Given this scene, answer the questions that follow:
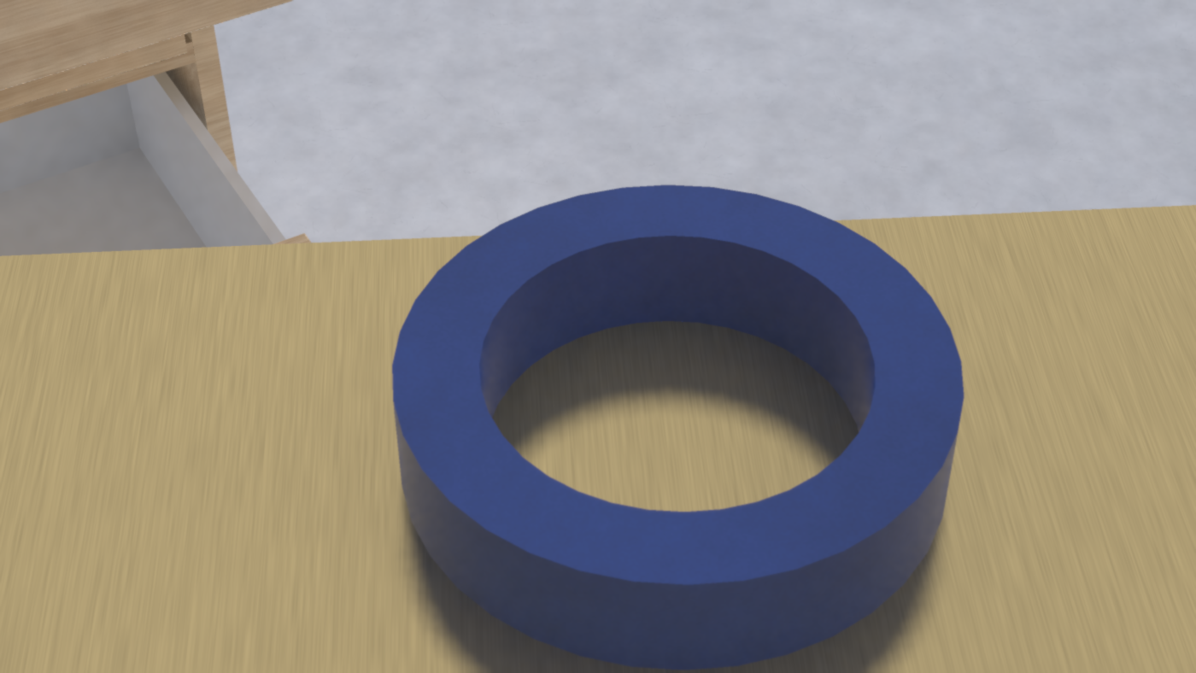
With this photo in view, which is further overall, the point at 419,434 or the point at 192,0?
the point at 192,0

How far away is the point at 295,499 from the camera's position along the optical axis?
0.38 m

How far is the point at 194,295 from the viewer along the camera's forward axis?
42.6 centimetres

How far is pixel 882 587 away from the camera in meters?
0.36

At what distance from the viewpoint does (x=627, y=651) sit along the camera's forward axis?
1.149 feet

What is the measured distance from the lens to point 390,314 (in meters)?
0.42

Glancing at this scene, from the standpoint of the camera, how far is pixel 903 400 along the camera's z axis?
0.37 m

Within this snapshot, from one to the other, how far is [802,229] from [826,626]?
0.09 meters

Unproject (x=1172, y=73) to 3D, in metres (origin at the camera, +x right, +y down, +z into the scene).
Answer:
(0.580, -0.266, 1.975)

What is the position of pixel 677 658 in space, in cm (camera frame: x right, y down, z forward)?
(1.4, 5.8, 35.0)

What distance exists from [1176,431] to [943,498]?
58mm

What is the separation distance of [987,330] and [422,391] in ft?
0.41

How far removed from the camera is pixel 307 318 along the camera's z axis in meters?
0.42

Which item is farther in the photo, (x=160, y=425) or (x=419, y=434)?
(x=160, y=425)

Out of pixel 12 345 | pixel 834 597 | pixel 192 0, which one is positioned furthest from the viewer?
pixel 192 0

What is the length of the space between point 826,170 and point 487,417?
1.52 meters

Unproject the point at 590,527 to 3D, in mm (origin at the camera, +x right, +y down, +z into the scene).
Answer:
(-1, 34, 346)

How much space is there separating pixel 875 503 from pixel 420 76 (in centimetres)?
166.4

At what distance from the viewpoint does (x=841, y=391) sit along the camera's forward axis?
0.40m

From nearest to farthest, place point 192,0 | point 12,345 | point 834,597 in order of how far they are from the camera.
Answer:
point 834,597 < point 12,345 < point 192,0

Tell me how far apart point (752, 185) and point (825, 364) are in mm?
1450

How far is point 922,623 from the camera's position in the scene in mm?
360
